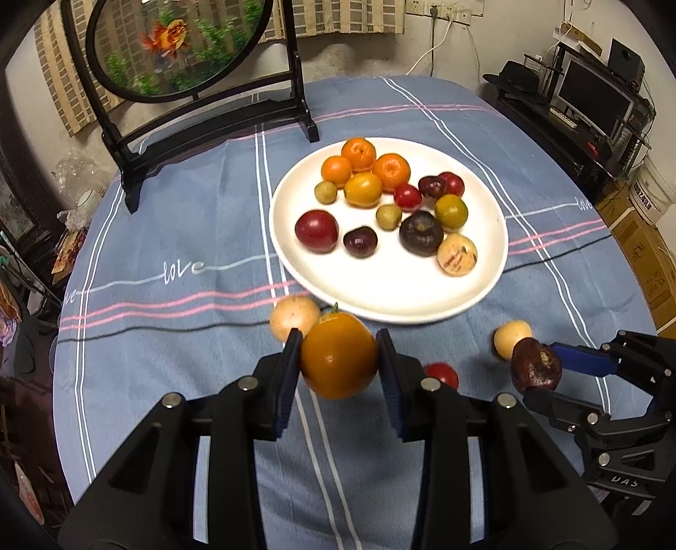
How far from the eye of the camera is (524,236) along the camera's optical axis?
0.852 feet

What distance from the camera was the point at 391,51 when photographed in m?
0.79

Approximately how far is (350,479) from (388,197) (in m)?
0.29

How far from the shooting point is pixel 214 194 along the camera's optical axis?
321 mm

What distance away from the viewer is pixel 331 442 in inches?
6.83

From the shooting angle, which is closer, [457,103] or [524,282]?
[524,282]

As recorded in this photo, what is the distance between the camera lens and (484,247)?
24.6cm

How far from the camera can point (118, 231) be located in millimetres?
304

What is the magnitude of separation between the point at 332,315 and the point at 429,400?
5.7 cm

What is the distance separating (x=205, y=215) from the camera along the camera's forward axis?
0.993 feet

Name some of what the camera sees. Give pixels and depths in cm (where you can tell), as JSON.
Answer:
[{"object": "counter", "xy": [177, 220], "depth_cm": 30.3}, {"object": "white plate", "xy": [380, 296], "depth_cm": 23.1}, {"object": "black-framed round screen", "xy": [177, 46]}, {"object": "small red fruit", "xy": [442, 374]}, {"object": "orange fruit", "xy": [339, 355], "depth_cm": 9.9}]

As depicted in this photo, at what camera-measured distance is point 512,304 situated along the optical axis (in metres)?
0.22

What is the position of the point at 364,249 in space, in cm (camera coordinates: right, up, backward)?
(2.5, 1.7, -24.1)

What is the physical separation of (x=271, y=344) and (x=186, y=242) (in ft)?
0.57

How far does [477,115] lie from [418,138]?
0.19 m

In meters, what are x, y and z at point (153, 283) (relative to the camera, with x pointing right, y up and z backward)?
(-0.220, -0.018, -0.253)

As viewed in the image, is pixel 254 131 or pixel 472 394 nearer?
pixel 472 394
